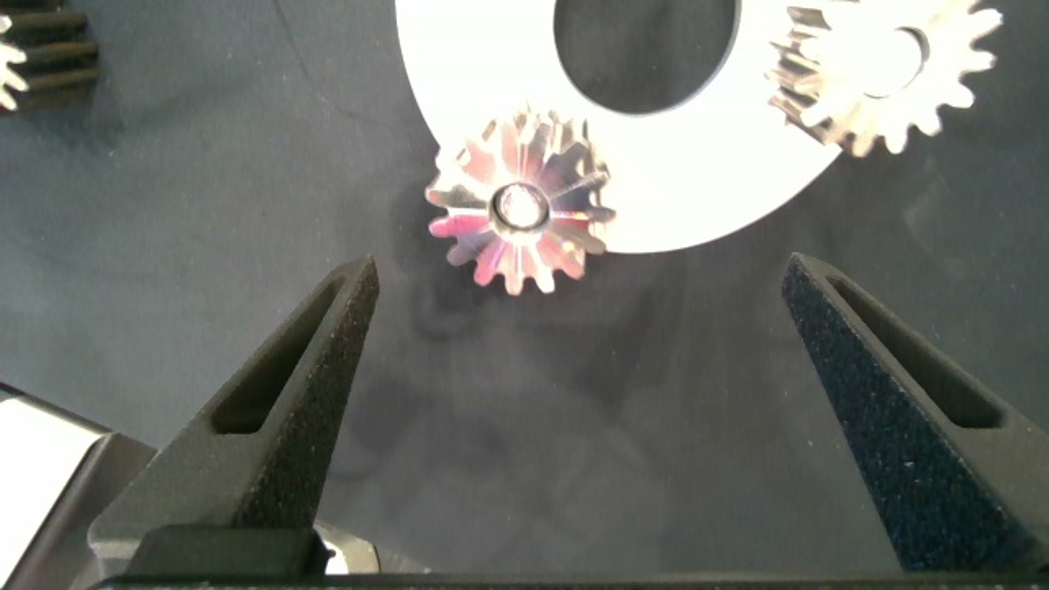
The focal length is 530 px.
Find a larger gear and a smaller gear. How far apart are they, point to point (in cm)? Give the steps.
Larger gear: at (520, 205), depth ≈ 14.0 cm
Smaller gear: at (885, 66), depth ≈ 11.9 cm
Difference across the image ≈ 8.8 cm
Depth difference = 14.0 - 11.9 = 2.1 cm
Total distance = √(difference across the image² + depth difference²) = √(8.8² + 2.1²) = 9.0 cm
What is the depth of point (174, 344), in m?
0.228
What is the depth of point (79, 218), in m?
0.200
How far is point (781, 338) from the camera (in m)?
0.200
